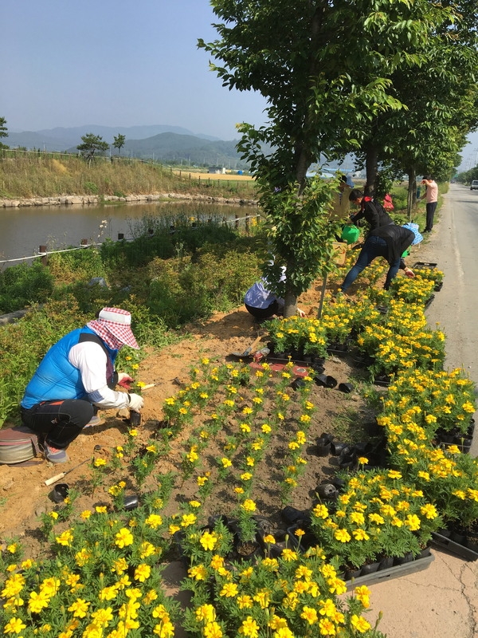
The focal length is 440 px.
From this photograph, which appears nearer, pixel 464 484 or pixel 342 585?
pixel 342 585

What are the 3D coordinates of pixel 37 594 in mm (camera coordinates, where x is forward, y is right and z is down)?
(2023, -932, 1276)

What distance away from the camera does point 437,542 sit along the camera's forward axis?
283 centimetres

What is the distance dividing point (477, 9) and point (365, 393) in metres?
9.71

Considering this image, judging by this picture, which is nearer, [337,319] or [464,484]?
[464,484]

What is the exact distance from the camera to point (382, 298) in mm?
6727

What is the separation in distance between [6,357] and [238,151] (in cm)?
361

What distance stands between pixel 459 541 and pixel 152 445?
2.21 m

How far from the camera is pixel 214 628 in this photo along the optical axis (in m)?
1.85

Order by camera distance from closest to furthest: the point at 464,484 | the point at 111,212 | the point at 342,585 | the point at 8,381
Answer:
the point at 342,585 → the point at 464,484 → the point at 8,381 → the point at 111,212

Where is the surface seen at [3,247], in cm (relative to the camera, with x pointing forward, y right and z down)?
(1382, -745, -226)

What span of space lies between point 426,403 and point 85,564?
2826mm

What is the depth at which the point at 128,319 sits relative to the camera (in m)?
3.42

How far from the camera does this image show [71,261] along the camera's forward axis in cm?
987

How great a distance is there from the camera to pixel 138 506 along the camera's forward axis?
2.93m

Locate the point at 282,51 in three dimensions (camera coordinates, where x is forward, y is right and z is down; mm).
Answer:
(5156, 513, -3157)

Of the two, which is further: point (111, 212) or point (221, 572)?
point (111, 212)

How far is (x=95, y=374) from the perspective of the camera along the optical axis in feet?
10.8

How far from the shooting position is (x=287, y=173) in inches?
209

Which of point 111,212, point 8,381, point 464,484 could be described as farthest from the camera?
point 111,212

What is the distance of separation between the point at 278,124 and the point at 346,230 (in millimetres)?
2540

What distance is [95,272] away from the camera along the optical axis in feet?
31.3

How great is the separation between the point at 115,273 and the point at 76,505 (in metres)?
7.03
